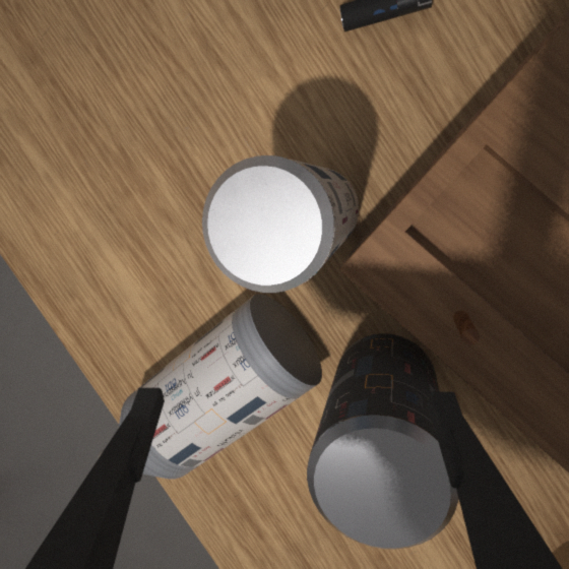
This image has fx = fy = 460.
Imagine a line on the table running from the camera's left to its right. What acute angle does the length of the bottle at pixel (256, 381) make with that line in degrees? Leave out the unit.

40

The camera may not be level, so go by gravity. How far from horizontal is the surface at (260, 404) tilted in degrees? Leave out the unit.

34

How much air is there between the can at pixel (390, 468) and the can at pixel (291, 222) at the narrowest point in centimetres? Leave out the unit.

6.4

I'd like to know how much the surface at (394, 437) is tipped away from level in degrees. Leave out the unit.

1

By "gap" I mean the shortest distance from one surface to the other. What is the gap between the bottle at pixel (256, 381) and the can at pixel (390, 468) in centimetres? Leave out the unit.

0.7

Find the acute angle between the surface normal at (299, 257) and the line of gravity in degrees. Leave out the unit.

0

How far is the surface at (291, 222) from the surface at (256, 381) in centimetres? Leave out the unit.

12.1

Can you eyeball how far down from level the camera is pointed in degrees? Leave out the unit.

72

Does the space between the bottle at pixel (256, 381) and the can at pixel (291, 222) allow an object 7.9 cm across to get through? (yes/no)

No.

